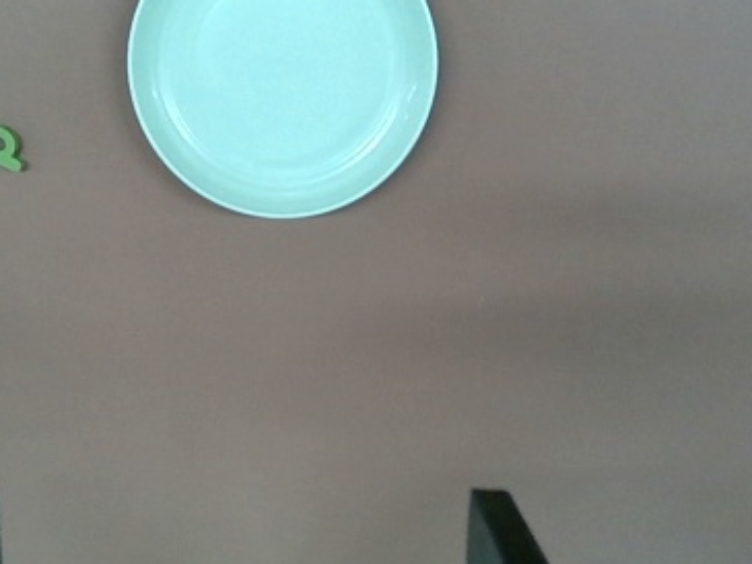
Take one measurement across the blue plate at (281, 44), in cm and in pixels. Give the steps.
Real size ≈ 19.7 cm
Edges: (128, 61), (435, 61)
Size in pixels = 435 − 128 = 307 px
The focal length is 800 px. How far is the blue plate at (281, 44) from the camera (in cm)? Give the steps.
Distance from the camera = focal length × real size / size in pixels = 800 × 19.7 / 307 = 51.3 cm
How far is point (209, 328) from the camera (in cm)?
58.5
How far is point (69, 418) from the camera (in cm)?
60.4
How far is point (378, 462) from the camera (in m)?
0.616
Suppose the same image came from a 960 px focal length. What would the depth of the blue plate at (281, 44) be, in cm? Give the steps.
Distance from the camera = focal length × real size / size in pixels = 960 × 19.7 / 307 = 61.6 cm
